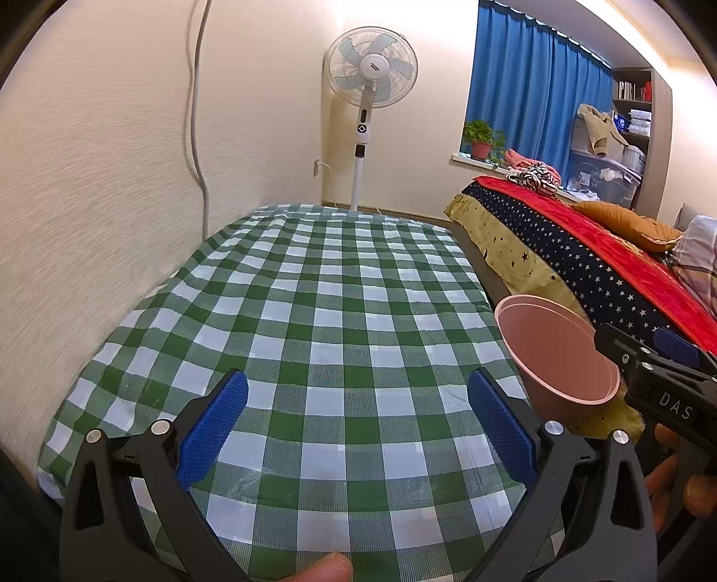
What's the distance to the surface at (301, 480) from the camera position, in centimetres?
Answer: 15.7
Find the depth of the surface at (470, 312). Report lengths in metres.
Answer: 0.348
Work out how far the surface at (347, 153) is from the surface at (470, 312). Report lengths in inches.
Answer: 55.4
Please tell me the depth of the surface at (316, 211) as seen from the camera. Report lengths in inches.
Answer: 24.6
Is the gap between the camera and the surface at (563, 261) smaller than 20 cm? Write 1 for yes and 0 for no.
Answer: 0
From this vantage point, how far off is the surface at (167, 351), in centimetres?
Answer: 21.4
